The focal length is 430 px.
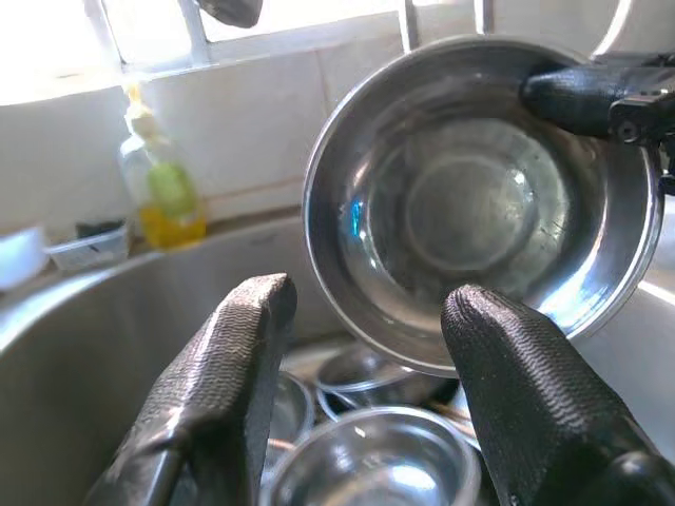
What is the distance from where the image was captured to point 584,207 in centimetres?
19.9

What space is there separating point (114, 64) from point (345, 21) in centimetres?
31.3

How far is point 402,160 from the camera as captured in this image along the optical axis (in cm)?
21.3

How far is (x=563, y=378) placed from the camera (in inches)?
2.43

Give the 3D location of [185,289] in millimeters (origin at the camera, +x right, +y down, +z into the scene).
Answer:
(-184, 46, 510)

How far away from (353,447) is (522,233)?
233 millimetres

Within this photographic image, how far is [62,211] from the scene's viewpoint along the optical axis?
1.724 feet

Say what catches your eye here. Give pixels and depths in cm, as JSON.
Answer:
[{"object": "held bowl", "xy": [475, 199], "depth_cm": 21.2}]

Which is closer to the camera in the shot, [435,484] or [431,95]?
[431,95]

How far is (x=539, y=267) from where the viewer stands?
0.207m

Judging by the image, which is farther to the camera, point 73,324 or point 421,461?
point 73,324

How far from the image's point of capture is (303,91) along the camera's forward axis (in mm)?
535

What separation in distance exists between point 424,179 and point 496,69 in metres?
0.059

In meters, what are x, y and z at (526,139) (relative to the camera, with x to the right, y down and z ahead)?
(0.090, -0.054, 0.205)

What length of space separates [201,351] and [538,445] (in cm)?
5.1

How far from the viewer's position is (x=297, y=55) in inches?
20.58

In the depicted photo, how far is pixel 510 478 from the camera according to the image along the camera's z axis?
6.9 centimetres
